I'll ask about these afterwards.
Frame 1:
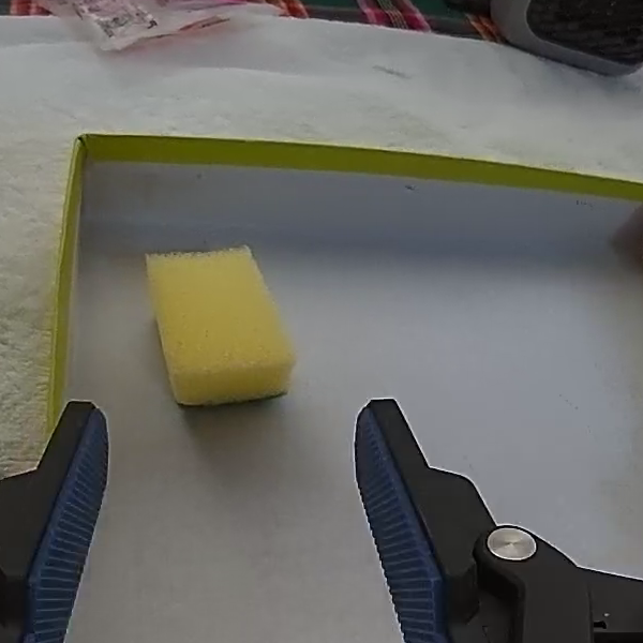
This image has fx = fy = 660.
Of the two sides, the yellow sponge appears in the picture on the left.
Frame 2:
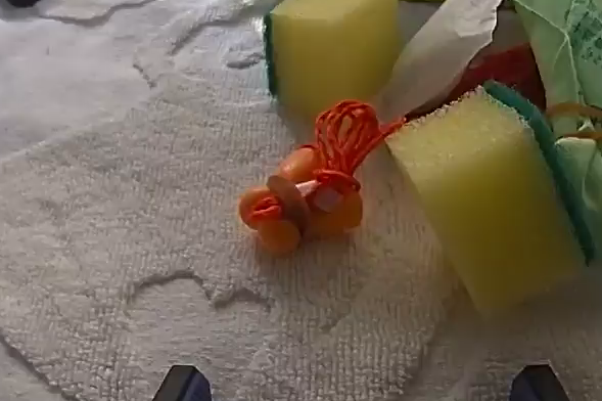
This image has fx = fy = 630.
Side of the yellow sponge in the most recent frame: right.
